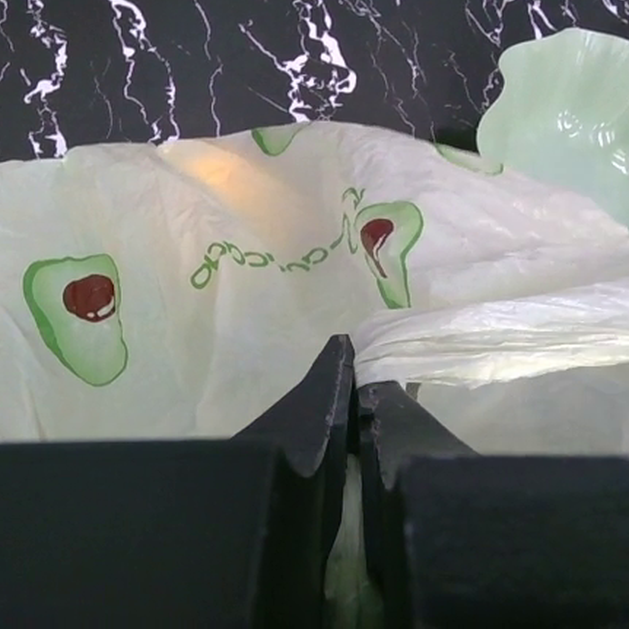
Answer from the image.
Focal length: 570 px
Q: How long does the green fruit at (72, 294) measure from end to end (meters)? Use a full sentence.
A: The true length of the green fruit at (72, 294), not its pixel size, is 0.068m.
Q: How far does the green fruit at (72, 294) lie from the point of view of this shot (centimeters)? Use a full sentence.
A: The green fruit at (72, 294) has a depth from the camera of 31.1cm.
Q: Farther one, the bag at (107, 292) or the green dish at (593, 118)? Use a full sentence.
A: In this photo, of the bag at (107, 292) and the green dish at (593, 118), the more distant one is the green dish.
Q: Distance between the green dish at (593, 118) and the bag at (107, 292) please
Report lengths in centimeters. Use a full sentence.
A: Measured point to point, the green dish at (593, 118) and the bag at (107, 292) are 38.3cm apart.
